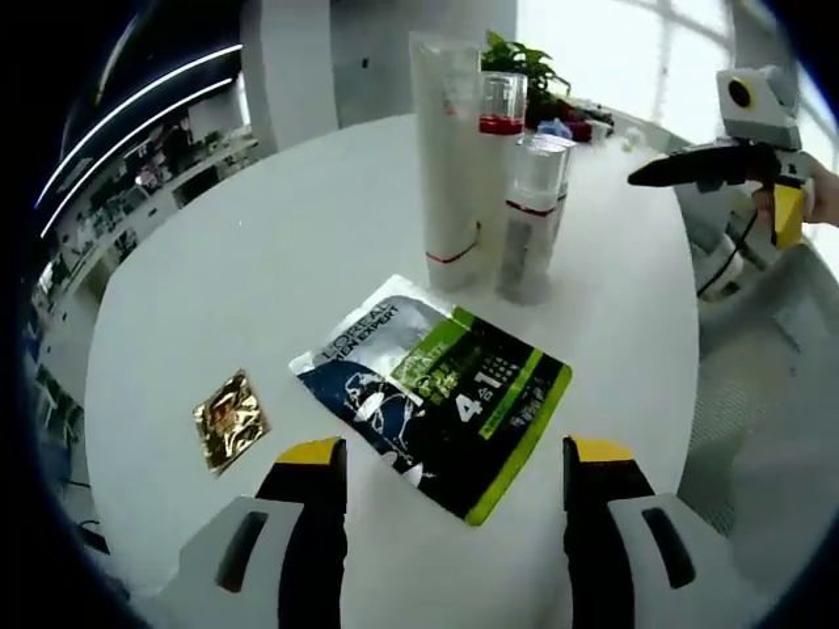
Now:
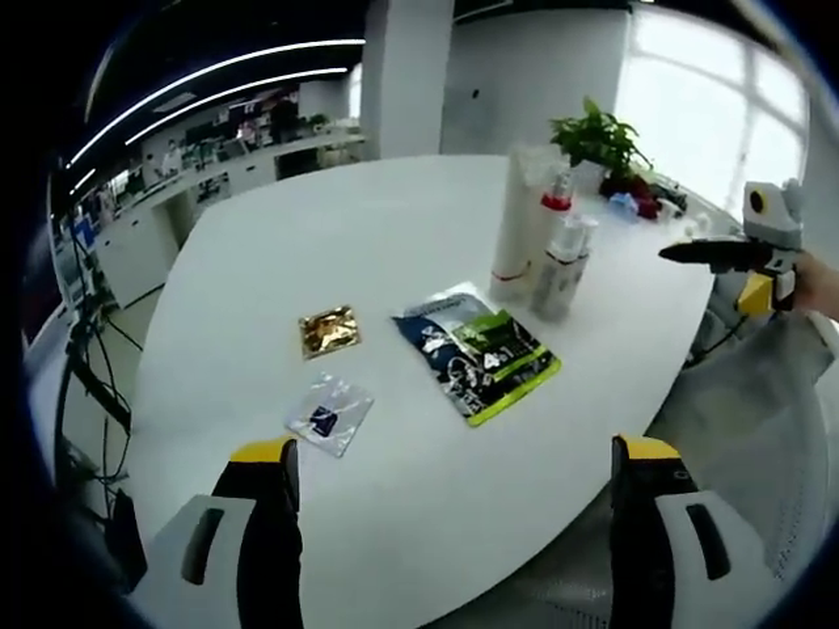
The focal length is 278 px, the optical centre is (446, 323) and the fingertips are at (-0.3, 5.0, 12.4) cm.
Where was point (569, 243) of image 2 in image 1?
[542, 180]
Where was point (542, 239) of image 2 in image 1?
[494, 184]
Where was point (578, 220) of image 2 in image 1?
[546, 143]
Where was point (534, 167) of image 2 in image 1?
[456, 77]
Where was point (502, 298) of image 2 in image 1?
[452, 286]
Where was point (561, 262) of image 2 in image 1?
[536, 213]
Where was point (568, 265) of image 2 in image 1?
[547, 215]
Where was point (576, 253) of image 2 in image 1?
[555, 195]
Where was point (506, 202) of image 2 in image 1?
[423, 154]
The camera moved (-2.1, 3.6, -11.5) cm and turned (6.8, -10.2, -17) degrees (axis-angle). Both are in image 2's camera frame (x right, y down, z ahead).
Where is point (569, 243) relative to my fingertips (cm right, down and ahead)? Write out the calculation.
In image 1: (542, 180)
Lens distortion: large, but it mostly cancels out here
With the camera's turn undone = (542, 180) rotated by (-6.8, 10.2, 17) degrees = (631, 251)
Shift in x = 631 - 569 = 62 px
Pixels from centre = 631 - 446 = 185 px
Depth = (focal length * move right - pixels from centre * move ahead) / shift = (278 * (-2.1) - 185 * (-11.5)) / 62 = (-583.8 - (-2127.5)) / 62 = 1543.7 / 62 = 24.9 cm
Right of the camera: about 12.3 cm
Down from the camera: about -8.0 cm
Offset = (right, down, depth) - fingertips = (12.3, -8.0, 24.9) - (-0.3, 5.0, 12.4) = (12.6, -13.0, 12.5) cm
If I closed now, would that point be between the fingertips? no
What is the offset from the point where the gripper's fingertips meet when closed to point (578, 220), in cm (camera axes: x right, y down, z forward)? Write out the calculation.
In image 1: (546, 143)
Lens distortion: large, but it mostly cancels out here
With the camera's turn undone = (546, 143) rotated by (-6.8, 10.2, 17) degrees = (644, 216)
Shift in x = 644 - 578 = 66 px
Pixels from centre = 644 - 446 = 198 px
Depth = (focal length * move right - pixels from centre * move ahead) / shift = (278 * (-2.1) - 198 * (-11.5)) / 66 = (-583.8 - (-2277)) / 66 = 1693.2 / 66 = 25.7 cm
Right of the camera: about 14.0 cm
Down from the camera: about -10.9 cm
Offset = (right, down, depth) - fingertips = (14.0, -10.9, 25.7) - (-0.3, 5.0, 12.4) = (14.3, -15.9, 13.3) cm
If I closed now, would that point be between the fingertips? no
